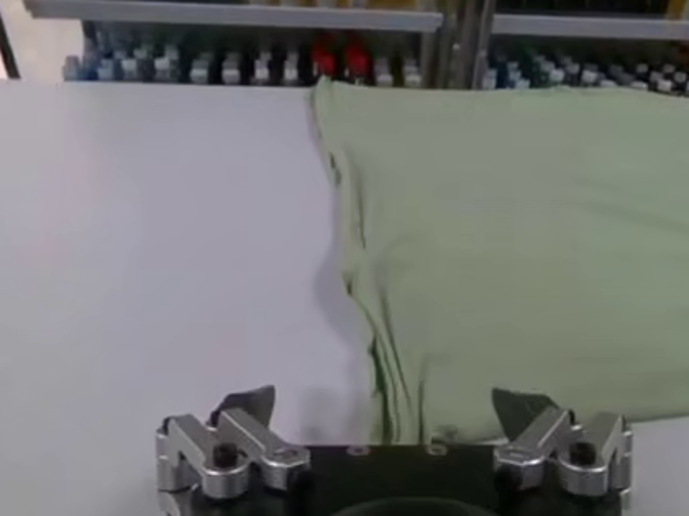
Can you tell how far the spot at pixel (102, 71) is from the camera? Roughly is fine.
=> 1.24 meters
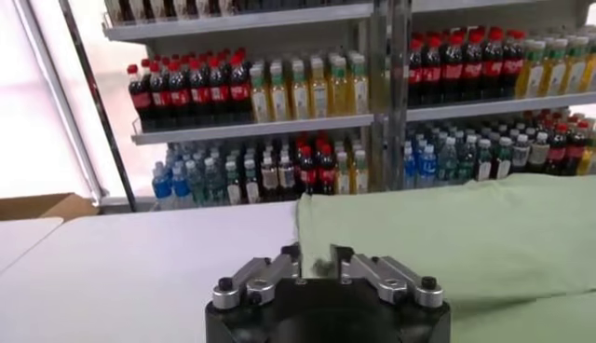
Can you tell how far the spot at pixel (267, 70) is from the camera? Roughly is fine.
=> 1.12 meters
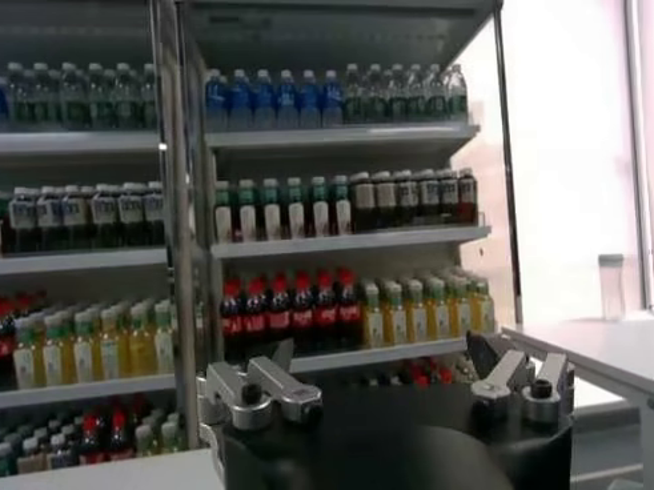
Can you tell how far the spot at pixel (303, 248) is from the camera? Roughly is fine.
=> 1.35 meters
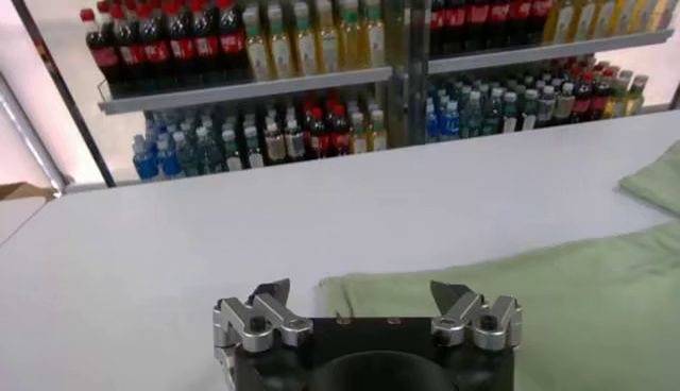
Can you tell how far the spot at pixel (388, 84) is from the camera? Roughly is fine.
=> 1.13 meters
